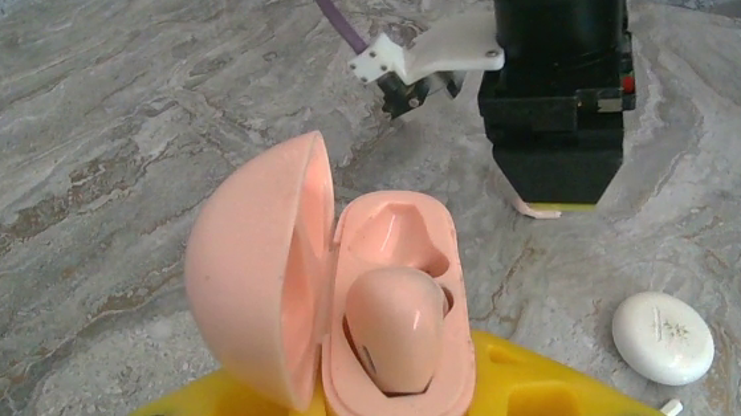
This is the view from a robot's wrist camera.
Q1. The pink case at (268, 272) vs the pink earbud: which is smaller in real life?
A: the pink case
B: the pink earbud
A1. B

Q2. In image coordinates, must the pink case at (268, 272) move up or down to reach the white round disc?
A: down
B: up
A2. A

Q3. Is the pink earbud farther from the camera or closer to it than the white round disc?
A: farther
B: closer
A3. B

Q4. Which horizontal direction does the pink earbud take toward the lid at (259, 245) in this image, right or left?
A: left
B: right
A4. A

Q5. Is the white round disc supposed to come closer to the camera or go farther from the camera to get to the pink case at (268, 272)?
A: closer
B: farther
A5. A

